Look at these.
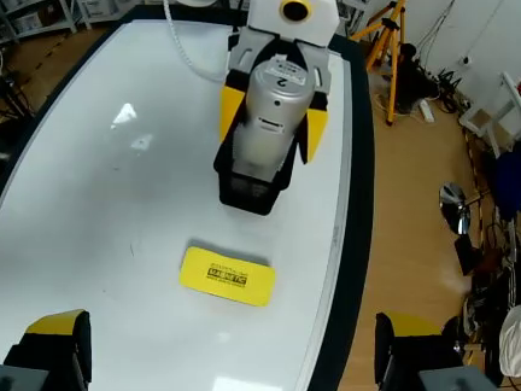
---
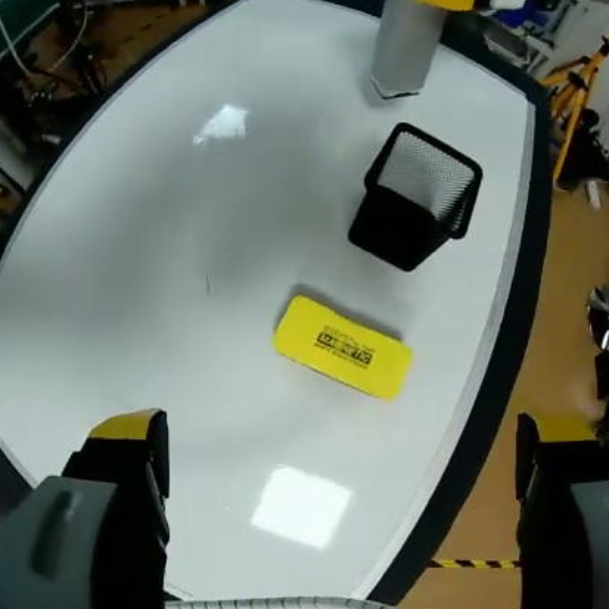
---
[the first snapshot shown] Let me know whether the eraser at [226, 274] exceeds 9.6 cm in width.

No.

